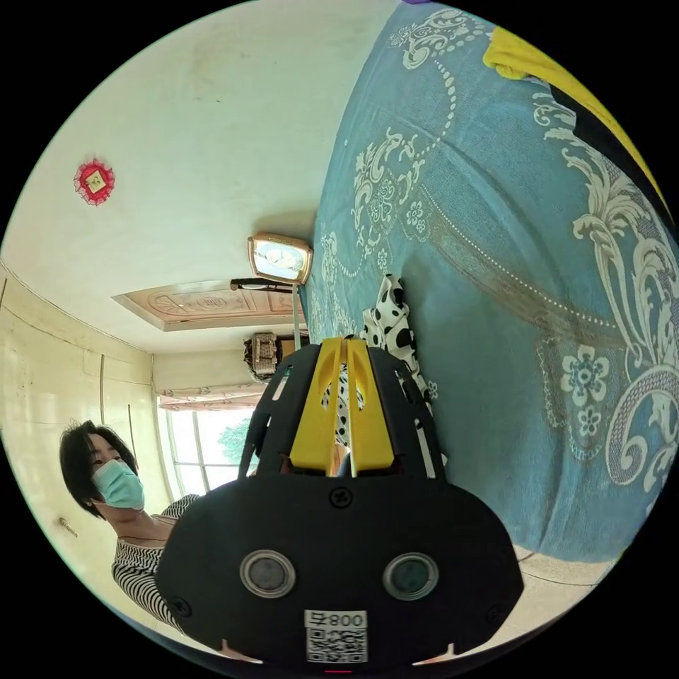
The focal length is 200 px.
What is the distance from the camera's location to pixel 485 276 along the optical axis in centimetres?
16.3

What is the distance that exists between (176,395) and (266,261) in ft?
11.137

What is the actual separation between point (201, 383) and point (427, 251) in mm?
4006

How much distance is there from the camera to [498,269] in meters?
0.146

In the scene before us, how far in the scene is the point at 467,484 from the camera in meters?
0.173

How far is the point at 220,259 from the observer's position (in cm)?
117.4

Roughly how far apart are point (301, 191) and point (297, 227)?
25.8 centimetres

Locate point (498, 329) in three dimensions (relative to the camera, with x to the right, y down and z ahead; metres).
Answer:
(0.151, -0.015, 0.156)

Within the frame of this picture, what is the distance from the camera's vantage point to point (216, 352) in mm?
3260

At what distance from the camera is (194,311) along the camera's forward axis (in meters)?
2.015

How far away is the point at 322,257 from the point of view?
893 mm

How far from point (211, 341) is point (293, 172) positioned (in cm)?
301.7

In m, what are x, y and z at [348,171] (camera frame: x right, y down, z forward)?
(0.020, -0.535, 0.476)

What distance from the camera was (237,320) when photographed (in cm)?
244.0

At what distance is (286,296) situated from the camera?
6.637 feet

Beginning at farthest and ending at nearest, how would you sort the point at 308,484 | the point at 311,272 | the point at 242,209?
the point at 311,272
the point at 242,209
the point at 308,484

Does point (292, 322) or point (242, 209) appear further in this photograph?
point (292, 322)

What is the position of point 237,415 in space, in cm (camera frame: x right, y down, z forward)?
(-201.3, 135.6, 337.0)

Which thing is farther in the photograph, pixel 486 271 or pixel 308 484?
pixel 486 271

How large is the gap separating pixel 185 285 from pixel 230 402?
95.02 inches

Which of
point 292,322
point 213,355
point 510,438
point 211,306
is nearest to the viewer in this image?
point 510,438

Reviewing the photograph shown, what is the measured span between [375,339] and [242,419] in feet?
12.669
